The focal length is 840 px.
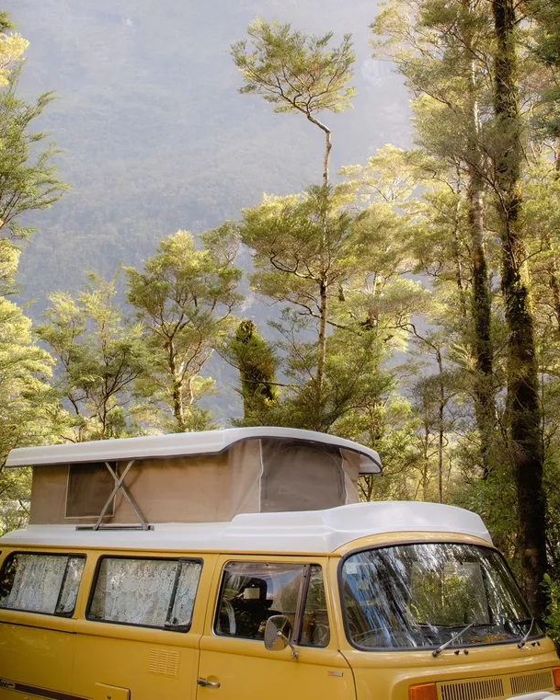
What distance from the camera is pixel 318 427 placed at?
696 inches

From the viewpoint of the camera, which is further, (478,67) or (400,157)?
(400,157)

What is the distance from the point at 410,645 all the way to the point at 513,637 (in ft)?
2.56

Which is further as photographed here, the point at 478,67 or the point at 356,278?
the point at 356,278

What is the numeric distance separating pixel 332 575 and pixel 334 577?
16 millimetres

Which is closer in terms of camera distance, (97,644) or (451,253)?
(97,644)

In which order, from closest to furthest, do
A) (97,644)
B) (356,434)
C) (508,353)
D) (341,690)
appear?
(341,690)
(97,644)
(508,353)
(356,434)

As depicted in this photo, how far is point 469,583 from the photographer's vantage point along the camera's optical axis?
4.97 metres

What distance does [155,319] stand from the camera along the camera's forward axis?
90.8 ft

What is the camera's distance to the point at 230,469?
580cm

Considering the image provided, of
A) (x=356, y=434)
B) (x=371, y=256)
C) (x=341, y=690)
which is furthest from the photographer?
(x=371, y=256)

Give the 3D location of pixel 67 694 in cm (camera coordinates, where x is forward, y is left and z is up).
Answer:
(607, 151, -244)

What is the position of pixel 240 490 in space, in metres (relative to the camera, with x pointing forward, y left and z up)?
(5.76, 0.27, -0.95)

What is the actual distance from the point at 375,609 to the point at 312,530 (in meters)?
0.57

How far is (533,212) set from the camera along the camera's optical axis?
1625 cm

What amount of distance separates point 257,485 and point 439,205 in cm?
1684

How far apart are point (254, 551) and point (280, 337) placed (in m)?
17.7

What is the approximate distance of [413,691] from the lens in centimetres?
418

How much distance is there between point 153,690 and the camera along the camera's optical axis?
5407 millimetres

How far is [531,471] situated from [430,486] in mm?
18368

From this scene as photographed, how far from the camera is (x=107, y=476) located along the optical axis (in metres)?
6.87

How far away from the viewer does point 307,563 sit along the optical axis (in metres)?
4.75

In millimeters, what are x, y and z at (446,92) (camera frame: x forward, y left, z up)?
(15405, -3072, 4764)
